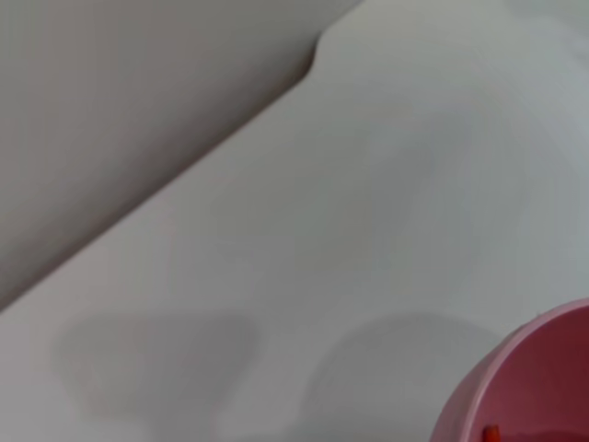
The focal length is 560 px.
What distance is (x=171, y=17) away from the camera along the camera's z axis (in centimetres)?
31.3

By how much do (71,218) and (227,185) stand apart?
0.099 m

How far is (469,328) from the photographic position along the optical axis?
12.31 inches

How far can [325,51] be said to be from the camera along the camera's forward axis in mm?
432

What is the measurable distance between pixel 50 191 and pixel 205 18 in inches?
5.36

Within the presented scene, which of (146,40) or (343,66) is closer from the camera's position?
(146,40)

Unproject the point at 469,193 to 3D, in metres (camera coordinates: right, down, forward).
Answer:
(0.117, -0.019, 0.362)

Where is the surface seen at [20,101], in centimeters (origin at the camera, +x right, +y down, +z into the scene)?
(-12.8, -5.8, 27.2)

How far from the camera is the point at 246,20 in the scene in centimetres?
36.8

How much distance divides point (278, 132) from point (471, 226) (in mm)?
142

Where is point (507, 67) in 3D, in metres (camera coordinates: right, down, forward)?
(0.165, -0.117, 0.426)

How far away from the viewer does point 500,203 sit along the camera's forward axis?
359 millimetres

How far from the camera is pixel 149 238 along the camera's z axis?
1.111ft

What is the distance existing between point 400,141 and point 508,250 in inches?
4.01

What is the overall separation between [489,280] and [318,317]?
0.338 ft

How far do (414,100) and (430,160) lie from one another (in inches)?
2.16

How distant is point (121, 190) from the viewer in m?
0.375

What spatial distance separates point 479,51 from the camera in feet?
1.429

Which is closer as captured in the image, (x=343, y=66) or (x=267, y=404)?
(x=267, y=404)

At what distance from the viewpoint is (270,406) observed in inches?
11.30
